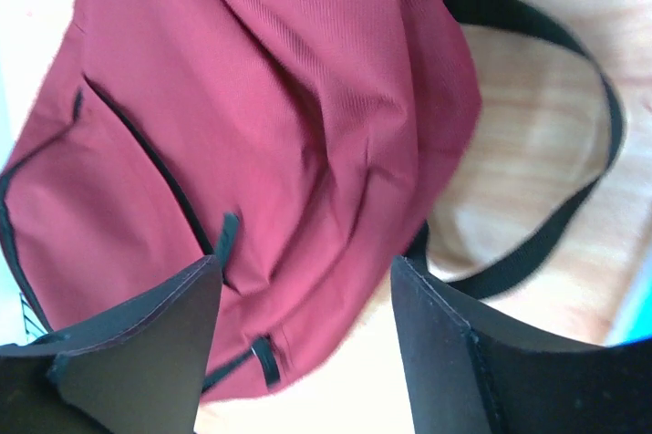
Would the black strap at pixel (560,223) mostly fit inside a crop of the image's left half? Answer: no
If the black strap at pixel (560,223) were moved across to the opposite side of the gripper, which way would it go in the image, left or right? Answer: left
